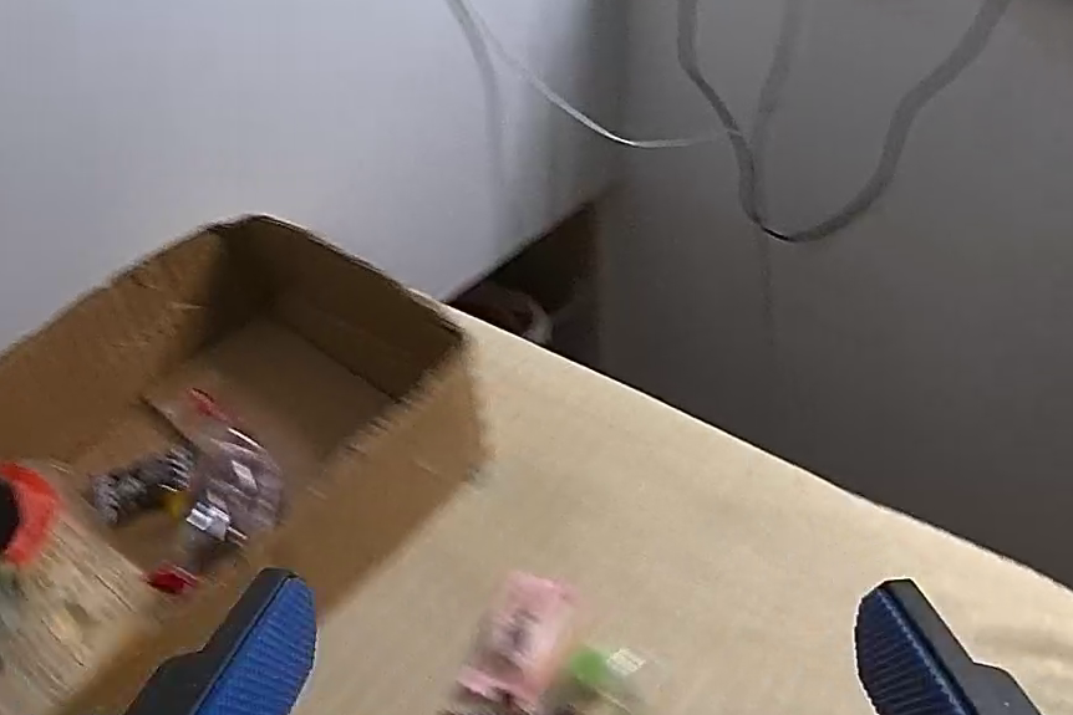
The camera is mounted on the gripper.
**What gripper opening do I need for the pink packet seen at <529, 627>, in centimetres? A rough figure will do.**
Something like 3 centimetres.

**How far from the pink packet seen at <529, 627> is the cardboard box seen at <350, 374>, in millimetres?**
~150 millimetres

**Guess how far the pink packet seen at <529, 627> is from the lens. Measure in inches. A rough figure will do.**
10 inches from the camera.

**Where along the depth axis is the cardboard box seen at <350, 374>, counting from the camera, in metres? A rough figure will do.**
Roughly 0.33 metres.

